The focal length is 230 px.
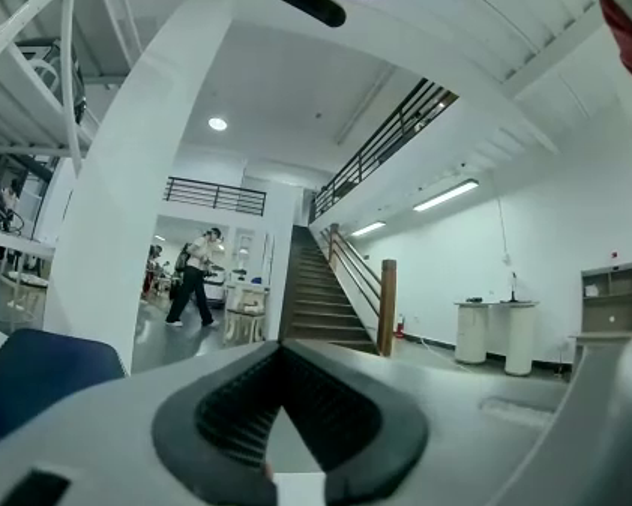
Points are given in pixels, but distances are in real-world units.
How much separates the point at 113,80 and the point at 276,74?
4.791 meters

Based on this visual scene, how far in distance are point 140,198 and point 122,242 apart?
0.529 feet

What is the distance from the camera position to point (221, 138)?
6018 mm

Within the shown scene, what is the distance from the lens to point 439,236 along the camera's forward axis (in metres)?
3.734

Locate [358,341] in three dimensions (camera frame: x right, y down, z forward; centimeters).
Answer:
(53.5, 109.1, 276.8)

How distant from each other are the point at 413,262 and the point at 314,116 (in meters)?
4.453

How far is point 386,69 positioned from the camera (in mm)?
4099

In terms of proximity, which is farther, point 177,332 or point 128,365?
point 177,332

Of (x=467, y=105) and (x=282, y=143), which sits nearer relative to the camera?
(x=467, y=105)

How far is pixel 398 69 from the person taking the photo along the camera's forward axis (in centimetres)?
409.0

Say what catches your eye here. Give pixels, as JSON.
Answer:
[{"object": "hall", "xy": [191, 278]}]

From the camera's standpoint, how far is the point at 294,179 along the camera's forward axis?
22.333ft

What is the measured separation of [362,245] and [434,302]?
2448 mm

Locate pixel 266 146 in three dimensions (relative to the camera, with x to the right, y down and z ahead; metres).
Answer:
(-1.454, -3.302, 6.386)

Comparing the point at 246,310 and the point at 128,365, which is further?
the point at 246,310

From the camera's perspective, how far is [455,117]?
6.837 feet

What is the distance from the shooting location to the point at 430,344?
3490 millimetres

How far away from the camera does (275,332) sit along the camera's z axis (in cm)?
244.9
